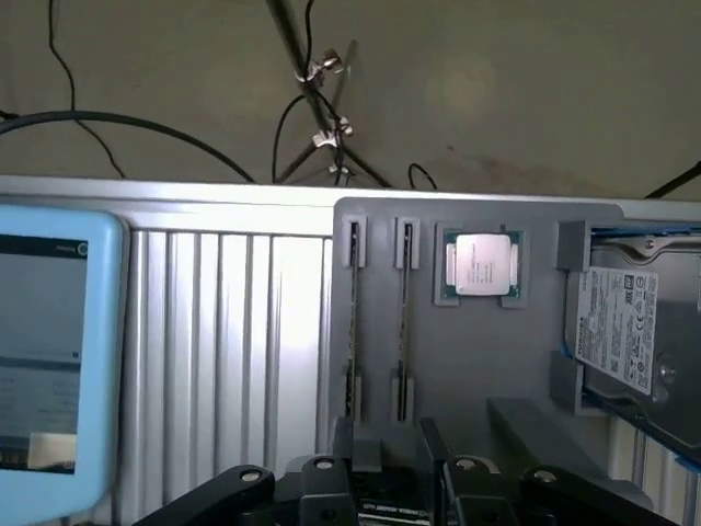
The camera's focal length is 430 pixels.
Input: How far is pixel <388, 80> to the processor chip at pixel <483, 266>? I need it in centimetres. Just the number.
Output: 100.0
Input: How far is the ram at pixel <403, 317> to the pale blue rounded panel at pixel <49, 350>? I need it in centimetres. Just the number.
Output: 24.9
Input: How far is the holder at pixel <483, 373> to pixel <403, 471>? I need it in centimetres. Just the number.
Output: 9.0
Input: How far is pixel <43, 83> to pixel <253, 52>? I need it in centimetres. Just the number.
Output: 60.0
